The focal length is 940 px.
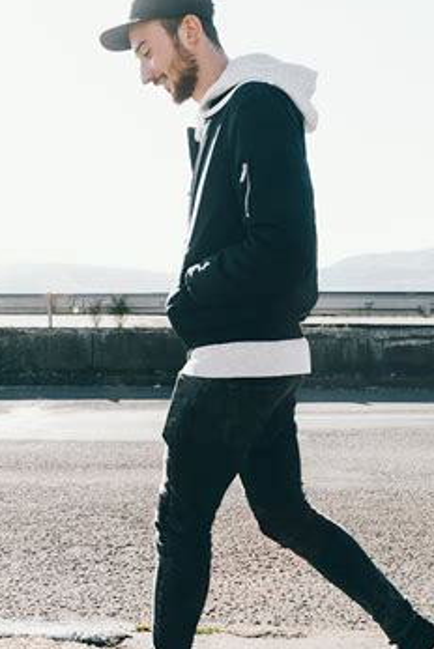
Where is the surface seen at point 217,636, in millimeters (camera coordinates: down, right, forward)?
(1081, 2, 3282)

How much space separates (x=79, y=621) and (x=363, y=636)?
1.03 metres

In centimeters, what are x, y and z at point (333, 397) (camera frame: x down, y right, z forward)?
(87, 139, 1130)

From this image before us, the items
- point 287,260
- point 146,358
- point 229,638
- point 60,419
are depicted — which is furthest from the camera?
point 146,358

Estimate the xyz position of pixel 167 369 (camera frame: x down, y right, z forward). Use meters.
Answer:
(0.58, -0.64, 12.19)

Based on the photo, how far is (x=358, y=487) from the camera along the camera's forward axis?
6.09 m

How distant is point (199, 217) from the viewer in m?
2.52

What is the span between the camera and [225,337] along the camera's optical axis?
2.48m

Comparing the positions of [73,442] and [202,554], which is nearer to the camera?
[202,554]

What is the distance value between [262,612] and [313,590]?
1.27ft

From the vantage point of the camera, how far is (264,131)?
7.79ft

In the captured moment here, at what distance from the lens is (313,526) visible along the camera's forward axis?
267cm

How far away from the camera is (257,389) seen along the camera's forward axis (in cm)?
250

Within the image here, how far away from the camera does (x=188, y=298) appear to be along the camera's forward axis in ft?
8.14

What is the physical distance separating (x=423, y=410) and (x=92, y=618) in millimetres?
7061

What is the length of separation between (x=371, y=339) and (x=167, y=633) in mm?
9936

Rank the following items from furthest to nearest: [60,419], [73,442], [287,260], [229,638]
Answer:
1. [60,419]
2. [73,442]
3. [229,638]
4. [287,260]

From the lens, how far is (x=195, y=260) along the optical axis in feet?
8.30

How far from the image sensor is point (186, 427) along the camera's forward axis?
8.31 ft

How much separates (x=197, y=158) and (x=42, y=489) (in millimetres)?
3771

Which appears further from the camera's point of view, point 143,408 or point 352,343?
point 352,343

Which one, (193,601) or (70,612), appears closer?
(193,601)

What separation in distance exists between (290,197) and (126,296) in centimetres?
2652
